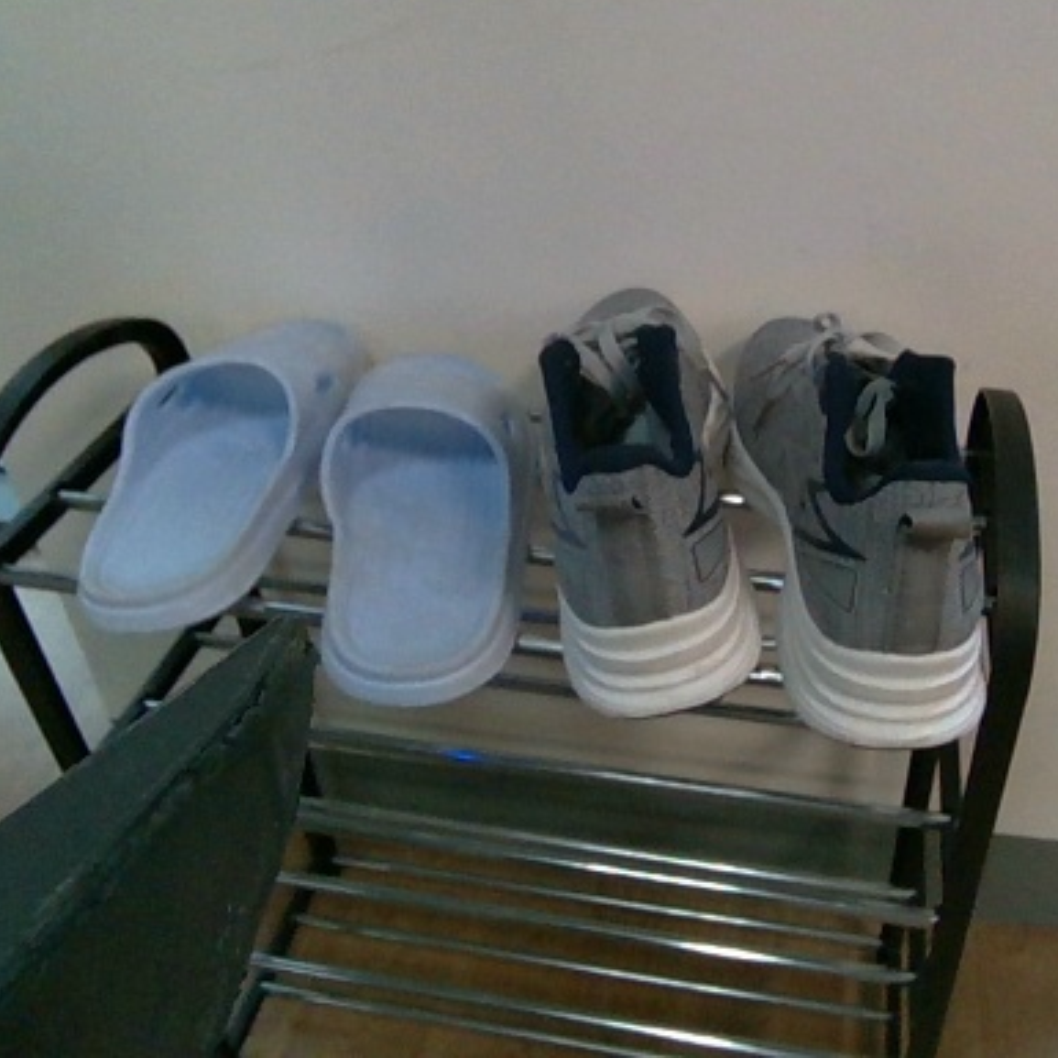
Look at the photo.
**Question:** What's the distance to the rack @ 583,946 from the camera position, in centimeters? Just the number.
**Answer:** 80.7

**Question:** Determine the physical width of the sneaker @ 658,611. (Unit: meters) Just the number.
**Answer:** 0.066

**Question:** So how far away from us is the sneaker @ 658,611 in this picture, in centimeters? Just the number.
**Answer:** 41.6

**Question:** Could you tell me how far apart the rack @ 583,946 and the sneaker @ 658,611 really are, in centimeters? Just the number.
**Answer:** 51.0

